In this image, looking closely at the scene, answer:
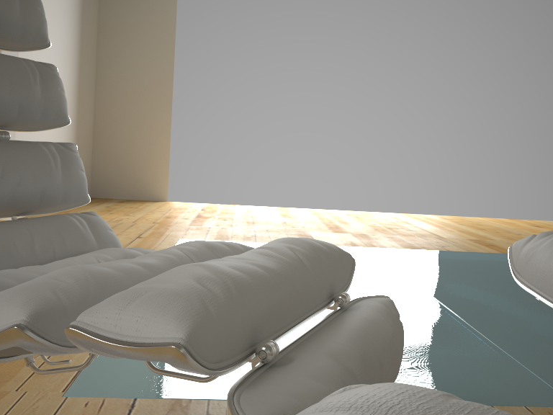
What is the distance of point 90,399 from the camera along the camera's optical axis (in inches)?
52.4

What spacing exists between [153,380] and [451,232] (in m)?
3.83

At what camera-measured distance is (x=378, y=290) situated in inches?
101

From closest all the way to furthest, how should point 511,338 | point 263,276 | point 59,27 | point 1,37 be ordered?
point 263,276
point 1,37
point 511,338
point 59,27

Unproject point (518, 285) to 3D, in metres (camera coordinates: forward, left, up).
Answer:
(2.82, -1.08, -0.35)

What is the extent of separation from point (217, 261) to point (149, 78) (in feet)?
18.9

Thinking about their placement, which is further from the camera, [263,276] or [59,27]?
[59,27]

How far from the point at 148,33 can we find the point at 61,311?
590cm

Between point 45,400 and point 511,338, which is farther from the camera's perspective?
point 511,338

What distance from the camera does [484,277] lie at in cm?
300

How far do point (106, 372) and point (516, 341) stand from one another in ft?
3.91

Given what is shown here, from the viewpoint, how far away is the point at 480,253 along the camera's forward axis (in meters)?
3.81

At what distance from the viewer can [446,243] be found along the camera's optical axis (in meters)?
4.18

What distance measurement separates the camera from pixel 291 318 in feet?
2.56

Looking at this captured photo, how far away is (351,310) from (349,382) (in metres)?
0.24

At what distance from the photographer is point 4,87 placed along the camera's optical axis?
3.53 feet

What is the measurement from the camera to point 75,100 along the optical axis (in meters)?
5.55

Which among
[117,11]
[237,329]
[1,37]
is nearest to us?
[237,329]

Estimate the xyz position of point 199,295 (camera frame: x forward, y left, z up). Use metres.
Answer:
(0.61, 0.07, -0.08)

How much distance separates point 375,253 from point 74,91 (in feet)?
10.6

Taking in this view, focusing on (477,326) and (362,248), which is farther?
(362,248)

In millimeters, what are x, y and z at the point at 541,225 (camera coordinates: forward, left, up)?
(6001, -2534, -170)

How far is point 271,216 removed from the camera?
5394mm
